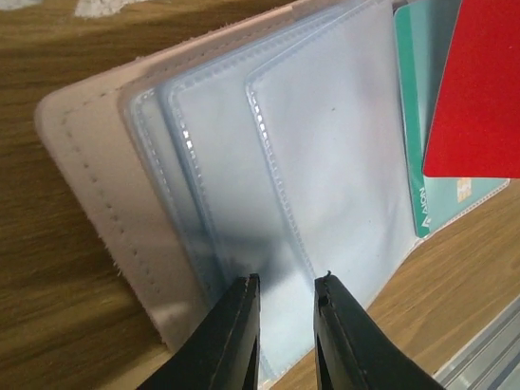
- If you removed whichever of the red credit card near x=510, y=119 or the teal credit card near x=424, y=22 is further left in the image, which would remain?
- the red credit card
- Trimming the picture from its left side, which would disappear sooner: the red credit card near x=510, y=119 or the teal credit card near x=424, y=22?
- the teal credit card
